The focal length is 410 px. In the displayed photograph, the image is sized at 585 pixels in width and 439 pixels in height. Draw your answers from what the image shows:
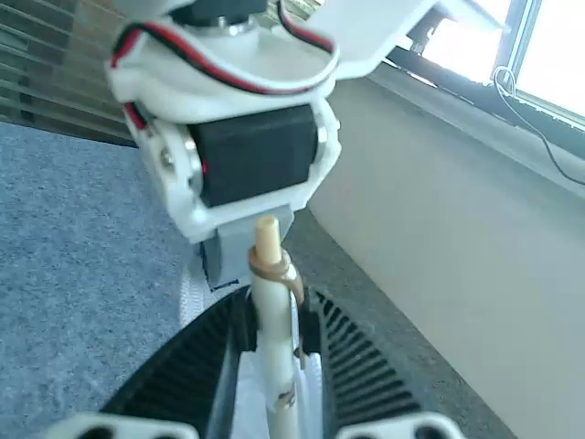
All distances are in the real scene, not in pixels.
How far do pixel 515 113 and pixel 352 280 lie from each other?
287 millimetres

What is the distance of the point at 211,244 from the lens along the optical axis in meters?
0.127

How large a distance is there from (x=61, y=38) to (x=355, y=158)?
45.6cm

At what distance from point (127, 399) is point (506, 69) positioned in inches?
40.38

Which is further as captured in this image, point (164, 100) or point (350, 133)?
point (350, 133)

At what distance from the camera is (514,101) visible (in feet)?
1.460

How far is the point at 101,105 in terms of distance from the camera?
2.048 ft

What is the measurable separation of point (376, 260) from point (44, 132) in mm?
482

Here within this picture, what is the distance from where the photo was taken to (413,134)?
1.932ft

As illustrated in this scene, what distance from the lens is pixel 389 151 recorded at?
618 mm

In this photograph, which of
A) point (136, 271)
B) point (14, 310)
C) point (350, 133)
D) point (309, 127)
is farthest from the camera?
point (350, 133)

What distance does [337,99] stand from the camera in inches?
28.22

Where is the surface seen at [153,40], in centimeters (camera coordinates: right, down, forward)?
(-3.3, -3.9, 9.0)

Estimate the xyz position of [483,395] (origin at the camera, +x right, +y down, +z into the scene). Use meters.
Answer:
(0.207, 0.200, 0.473)

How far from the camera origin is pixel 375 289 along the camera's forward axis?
1.919ft

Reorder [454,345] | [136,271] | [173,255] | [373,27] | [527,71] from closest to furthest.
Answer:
[373,27] < [136,271] < [173,255] < [454,345] < [527,71]

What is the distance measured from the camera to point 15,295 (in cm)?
30.5

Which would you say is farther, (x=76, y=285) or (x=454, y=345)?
(x=454, y=345)

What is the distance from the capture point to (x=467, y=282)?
50.4 cm

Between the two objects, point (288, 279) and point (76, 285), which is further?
point (76, 285)

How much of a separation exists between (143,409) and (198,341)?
23mm

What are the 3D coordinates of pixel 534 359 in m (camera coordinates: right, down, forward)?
(0.246, 0.149, 0.440)

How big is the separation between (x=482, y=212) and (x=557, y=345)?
0.536 feet
